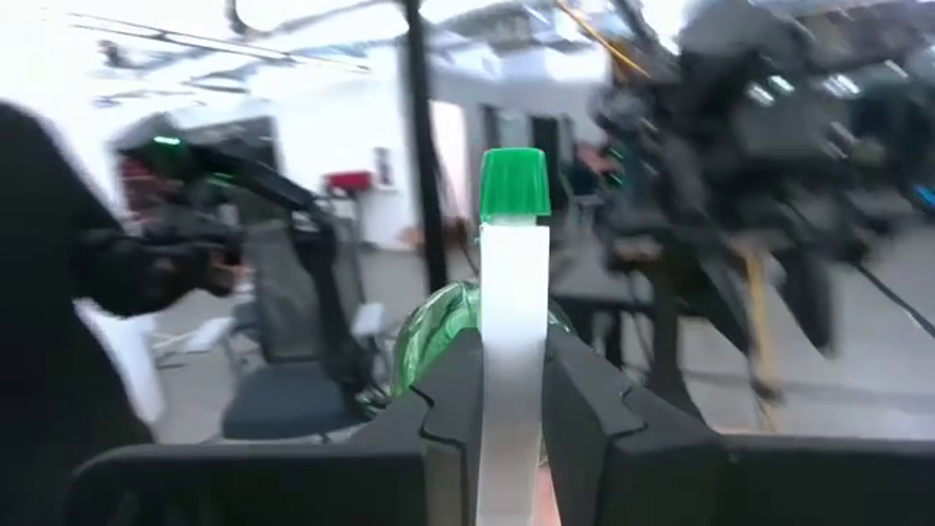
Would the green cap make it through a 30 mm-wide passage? Yes.
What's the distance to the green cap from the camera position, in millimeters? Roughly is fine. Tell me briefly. About 96 mm.
